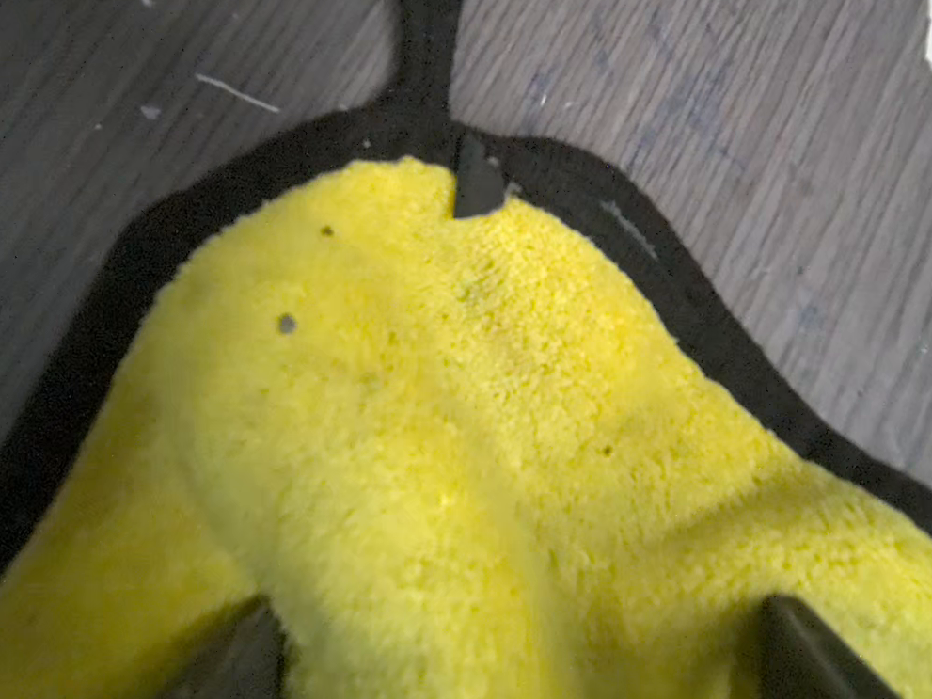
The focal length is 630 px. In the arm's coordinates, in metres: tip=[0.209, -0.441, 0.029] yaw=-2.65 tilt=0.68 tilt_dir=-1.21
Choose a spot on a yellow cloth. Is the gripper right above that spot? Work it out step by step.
Yellow cloth: at (516, 521)
Where the gripper would land: (512, 640)
Offset right in the image ≈ 0.000 m
Offset up in the image ≈ 0.017 m
Image right, in the arm's axes = (cos(yaw), sin(yaw)) = (cos(-2.65), sin(-2.65)) = (-0.882, -0.472)
Image up, in the arm's axes = (-sin(yaw), cos(yaw)) = (0.472, -0.882)
Move = offset right × image right + offset up × image up = 0.000 × (-0.882, -0.472) + 0.017 × (0.472, -0.882) = (0.008, -0.015) m
New position = tip + move = (0.209, -0.441) + (0.008, -0.015) = (0.217, -0.456) m
Length of the move = √(0.008² + (-0.015)²) = 0.017 m
Lined up (within 0.02 m)? 0.017 < 0.02, so yes
